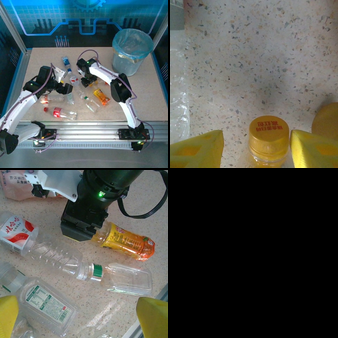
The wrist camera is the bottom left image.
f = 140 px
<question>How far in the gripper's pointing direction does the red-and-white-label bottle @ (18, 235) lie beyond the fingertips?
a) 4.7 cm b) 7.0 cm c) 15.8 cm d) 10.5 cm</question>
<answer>c</answer>
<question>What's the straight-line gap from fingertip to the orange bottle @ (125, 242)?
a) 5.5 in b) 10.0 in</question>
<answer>b</answer>
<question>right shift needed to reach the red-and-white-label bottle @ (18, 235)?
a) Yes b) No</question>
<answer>b</answer>
